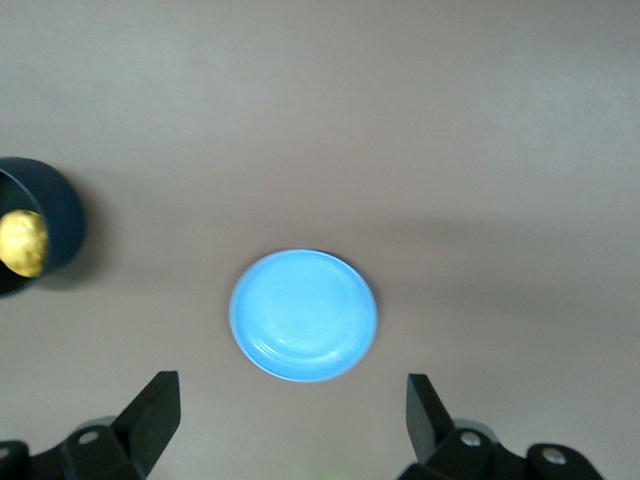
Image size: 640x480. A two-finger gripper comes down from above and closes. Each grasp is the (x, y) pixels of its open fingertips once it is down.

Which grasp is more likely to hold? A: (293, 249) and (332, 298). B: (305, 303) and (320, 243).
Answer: B

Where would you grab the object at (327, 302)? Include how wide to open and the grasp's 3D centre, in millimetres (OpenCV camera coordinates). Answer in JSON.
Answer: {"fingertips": [[305, 301], [318, 245]], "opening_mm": 84, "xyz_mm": [-15, 45, 534]}

